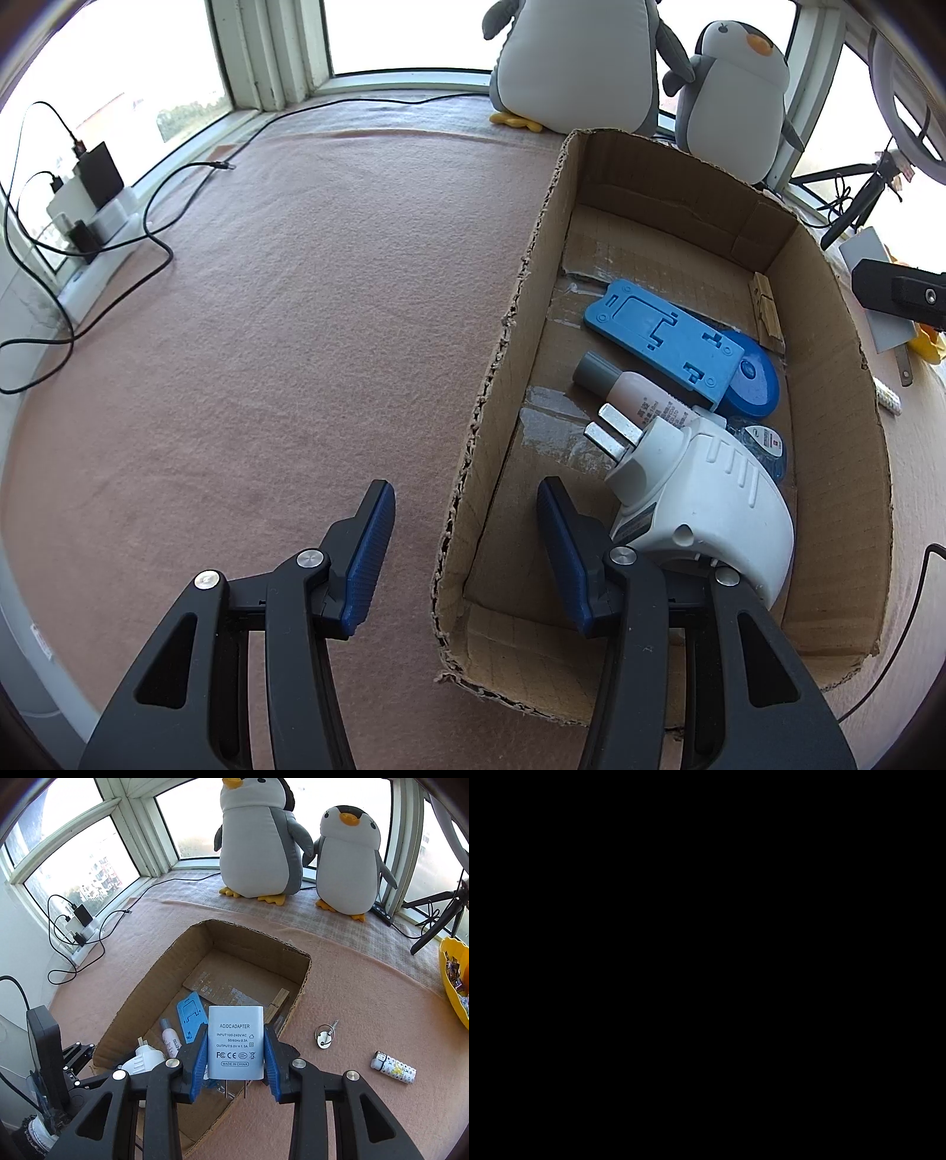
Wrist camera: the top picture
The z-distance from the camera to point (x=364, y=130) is 28.8 centimetres.
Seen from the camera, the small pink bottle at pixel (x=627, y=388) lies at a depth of 13.3 centimetres.
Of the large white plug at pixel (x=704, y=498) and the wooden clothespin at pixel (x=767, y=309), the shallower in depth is the large white plug.
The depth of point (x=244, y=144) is 30.2 centimetres.
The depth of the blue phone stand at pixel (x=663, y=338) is 14.9 centimetres.
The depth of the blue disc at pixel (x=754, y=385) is 13.8 centimetres.
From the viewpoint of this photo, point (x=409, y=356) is 16.2 centimetres away.
